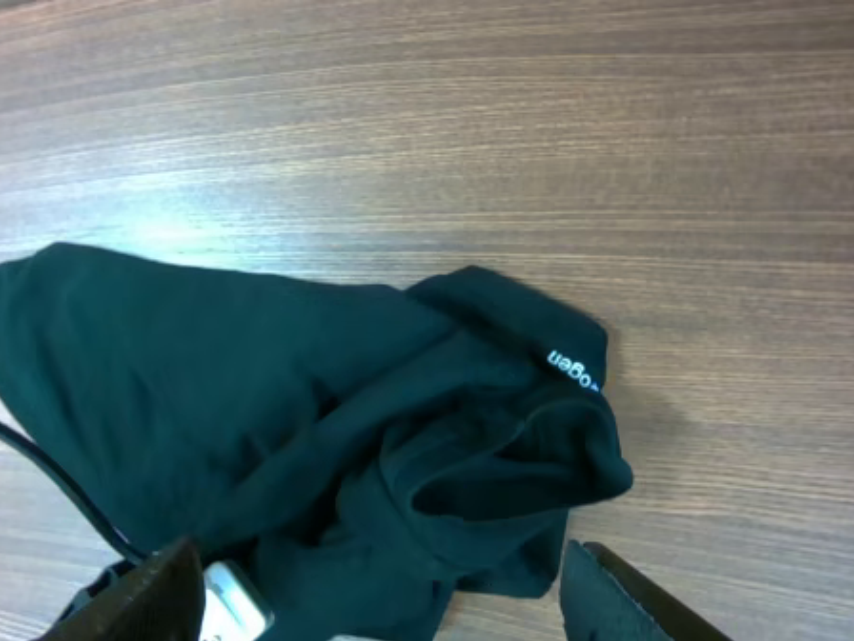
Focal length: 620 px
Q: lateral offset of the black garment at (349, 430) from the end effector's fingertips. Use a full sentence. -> The horizontal offset in the image from the tool tip to the black garment at (349, 430) is 27 mm left.
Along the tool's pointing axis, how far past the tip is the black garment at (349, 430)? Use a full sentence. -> Looking down the gripper's axis, the fingertips are behind the black garment at (349, 430) by 216 mm.
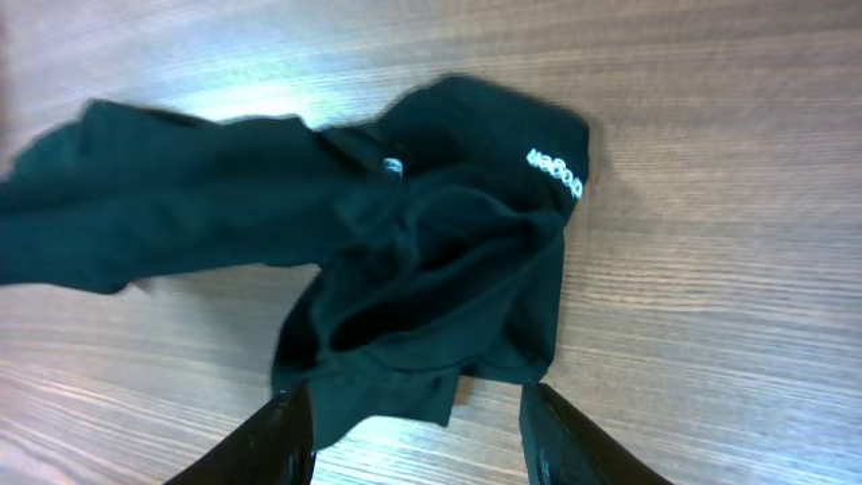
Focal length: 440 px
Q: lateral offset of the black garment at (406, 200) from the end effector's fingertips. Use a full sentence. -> The horizontal offset in the image from the tool tip to the black garment at (406, 200) is 14 mm left.
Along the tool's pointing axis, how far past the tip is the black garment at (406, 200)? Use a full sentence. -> Looking down the gripper's axis, the fingertips are behind the black garment at (406, 200) by 189 mm.
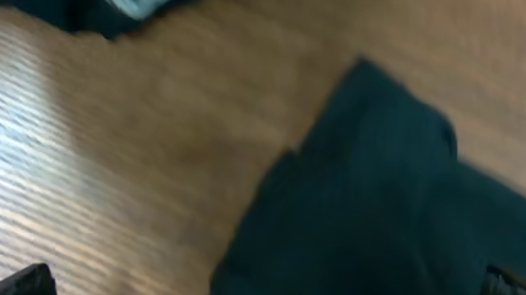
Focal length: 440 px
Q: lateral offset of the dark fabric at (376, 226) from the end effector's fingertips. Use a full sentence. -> The horizontal offset in the image from the tool tip to the dark fabric at (376, 226) is 40 mm right.
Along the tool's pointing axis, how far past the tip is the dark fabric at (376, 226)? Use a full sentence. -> Looking down the gripper's axis, the fingertips are behind the dark fabric at (376, 226) by 59 mm.
